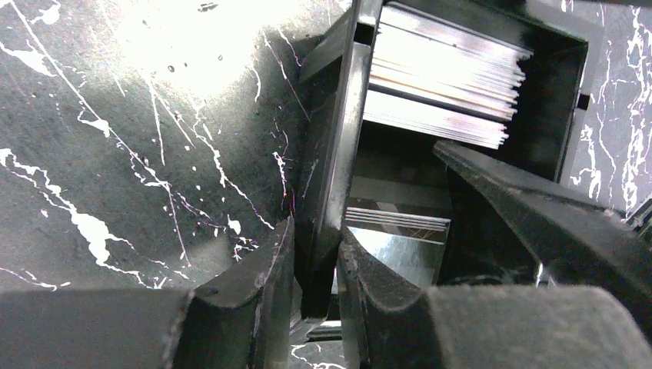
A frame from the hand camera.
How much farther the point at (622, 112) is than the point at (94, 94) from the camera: 20.1 centimetres.
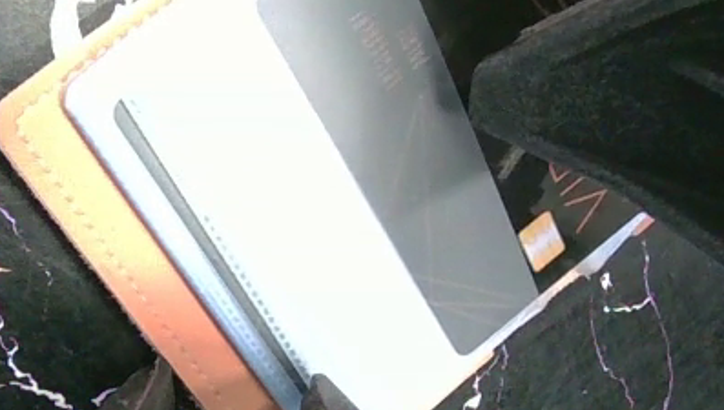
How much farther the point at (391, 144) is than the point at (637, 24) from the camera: 4.1 centimetres.
